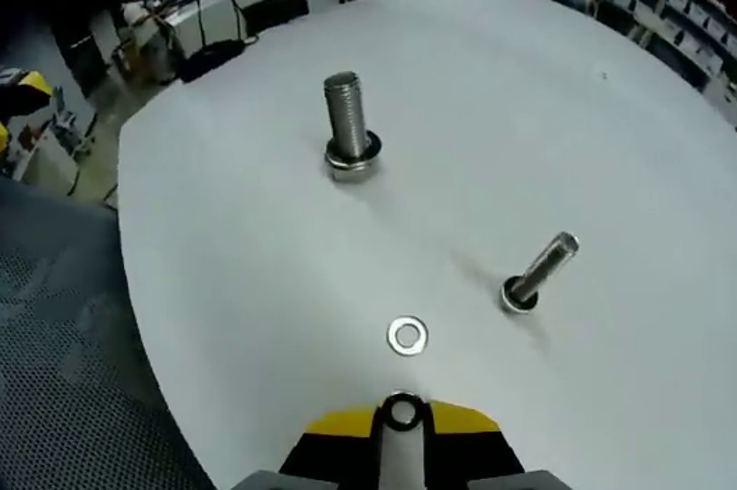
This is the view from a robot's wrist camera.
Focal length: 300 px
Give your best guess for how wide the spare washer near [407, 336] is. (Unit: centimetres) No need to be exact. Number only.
2
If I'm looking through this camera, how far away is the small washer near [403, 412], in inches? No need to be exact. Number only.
5
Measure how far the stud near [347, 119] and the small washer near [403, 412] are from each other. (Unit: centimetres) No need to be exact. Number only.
15
